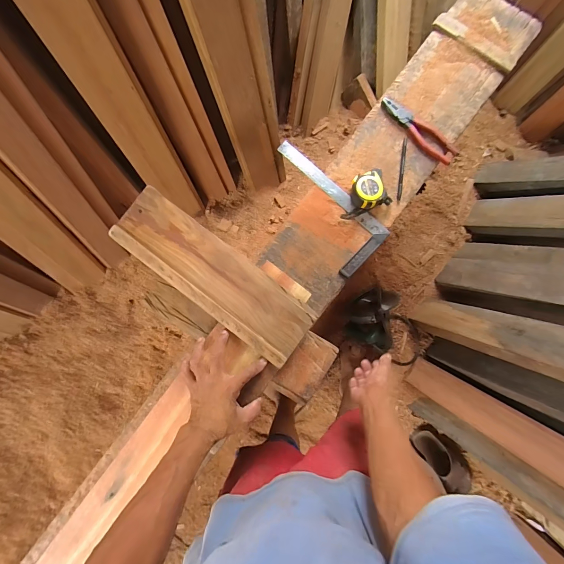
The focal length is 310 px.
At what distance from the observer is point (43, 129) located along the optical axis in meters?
0.566

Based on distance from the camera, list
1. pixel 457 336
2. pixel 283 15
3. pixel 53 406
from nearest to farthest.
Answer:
pixel 53 406 → pixel 283 15 → pixel 457 336

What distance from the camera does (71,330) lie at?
2.789 feet

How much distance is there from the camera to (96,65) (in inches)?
21.36

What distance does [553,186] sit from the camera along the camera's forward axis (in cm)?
93.2

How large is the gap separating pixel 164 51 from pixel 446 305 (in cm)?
107.7

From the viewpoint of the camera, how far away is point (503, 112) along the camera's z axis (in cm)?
117.6

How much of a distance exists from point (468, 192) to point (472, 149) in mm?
180

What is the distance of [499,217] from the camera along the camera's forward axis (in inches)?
41.73

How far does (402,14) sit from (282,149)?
0.677 m

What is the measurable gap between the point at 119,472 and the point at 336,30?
3.942ft

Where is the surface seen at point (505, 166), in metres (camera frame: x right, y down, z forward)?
(0.771, -0.397, 1.087)

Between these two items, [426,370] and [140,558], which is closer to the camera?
[140,558]

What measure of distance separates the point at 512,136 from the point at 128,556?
5.241ft

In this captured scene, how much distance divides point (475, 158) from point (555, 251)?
1.619ft

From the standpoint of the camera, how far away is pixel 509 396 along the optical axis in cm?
91.5

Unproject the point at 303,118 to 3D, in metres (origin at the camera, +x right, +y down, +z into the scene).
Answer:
(0.071, -0.551, 1.061)

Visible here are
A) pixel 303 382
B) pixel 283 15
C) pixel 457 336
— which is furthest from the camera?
pixel 457 336

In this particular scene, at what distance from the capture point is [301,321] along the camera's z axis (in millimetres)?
551

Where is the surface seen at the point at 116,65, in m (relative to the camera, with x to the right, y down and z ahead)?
(-0.291, -0.382, 0.554)

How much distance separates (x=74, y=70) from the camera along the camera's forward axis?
53.9 centimetres

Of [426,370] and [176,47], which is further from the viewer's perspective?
[426,370]
